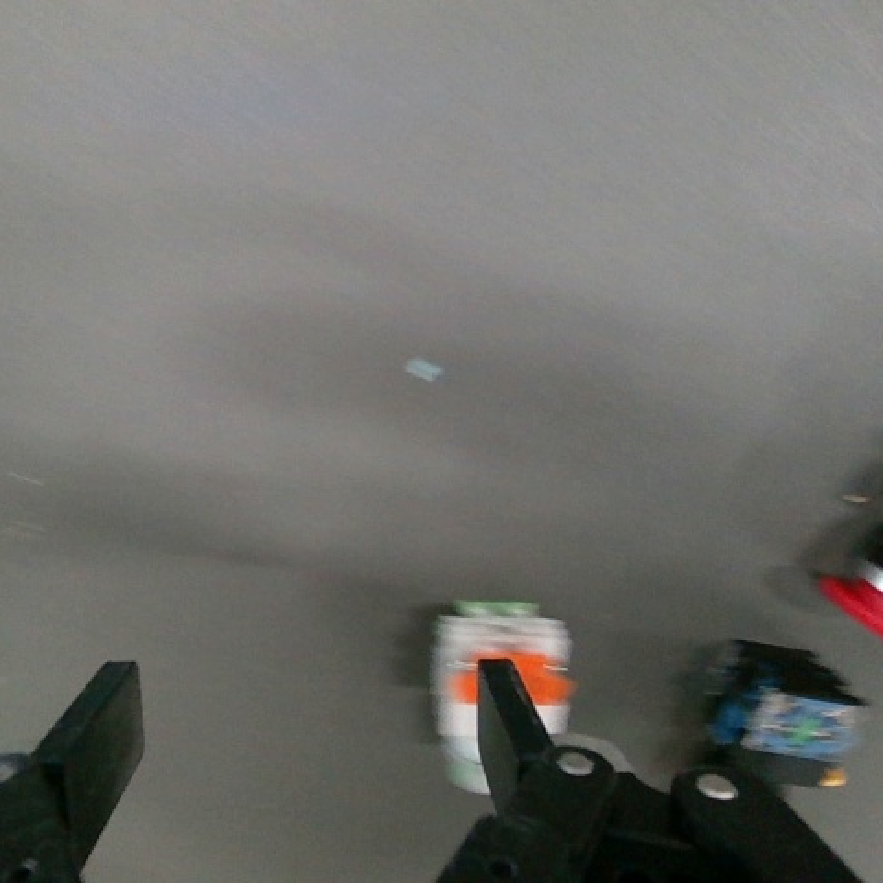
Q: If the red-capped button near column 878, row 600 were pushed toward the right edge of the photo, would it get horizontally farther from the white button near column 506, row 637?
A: yes
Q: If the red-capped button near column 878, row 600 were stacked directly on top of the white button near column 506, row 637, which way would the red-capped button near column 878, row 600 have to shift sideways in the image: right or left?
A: left
